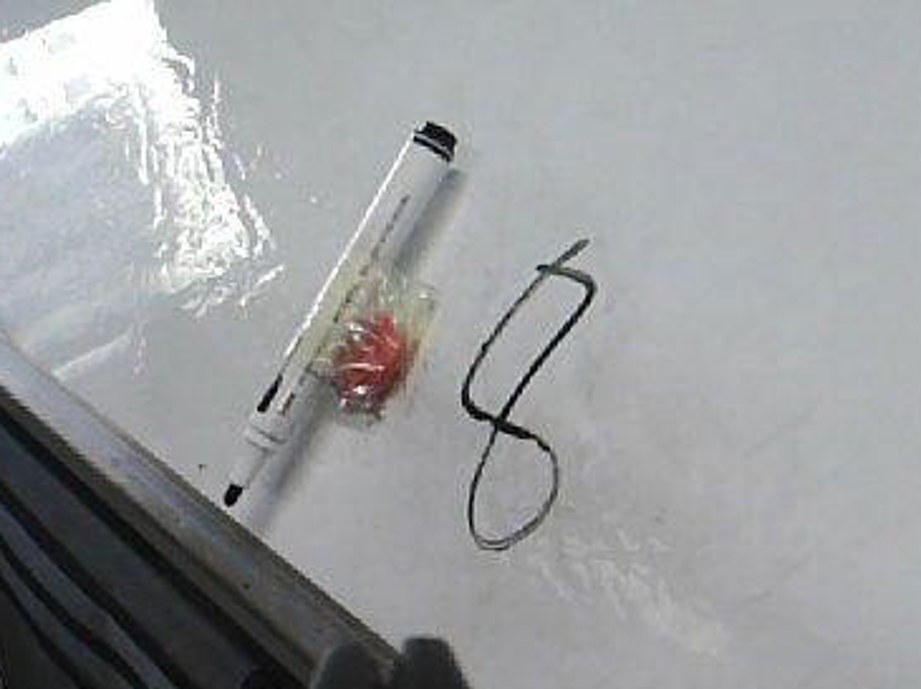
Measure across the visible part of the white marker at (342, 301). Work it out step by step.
Actual size ≈ 14.6 cm
Endpoints: (227, 502), (443, 128)
Size in the image = √((443 - 227)² + (502 - 128)²) = 432 px
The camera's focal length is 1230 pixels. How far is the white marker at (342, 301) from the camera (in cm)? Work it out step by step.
Depth = focal length · actual size / size in the image = 1230 · 14.6 / 432 = 41.6 cm
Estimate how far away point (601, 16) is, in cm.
38.3
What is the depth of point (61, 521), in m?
0.545
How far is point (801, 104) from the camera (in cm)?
32.4
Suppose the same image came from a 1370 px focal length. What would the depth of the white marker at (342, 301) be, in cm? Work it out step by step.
Depth = focal length · actual size / size in the image = 1370 · 14.6 / 432 = 46.3 cm
